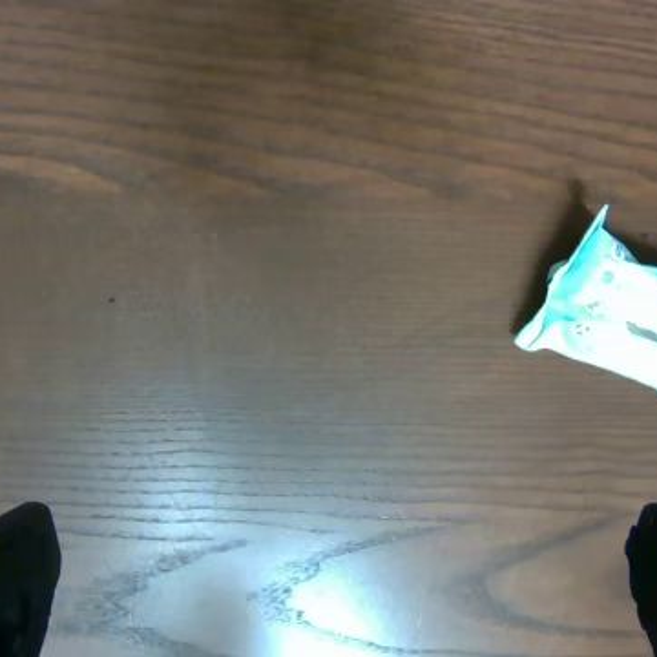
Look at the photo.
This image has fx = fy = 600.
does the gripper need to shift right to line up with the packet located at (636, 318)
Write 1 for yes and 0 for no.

1

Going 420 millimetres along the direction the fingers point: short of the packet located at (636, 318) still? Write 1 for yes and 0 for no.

0

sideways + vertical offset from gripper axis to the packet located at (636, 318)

right: 155 millimetres / down: 58 millimetres

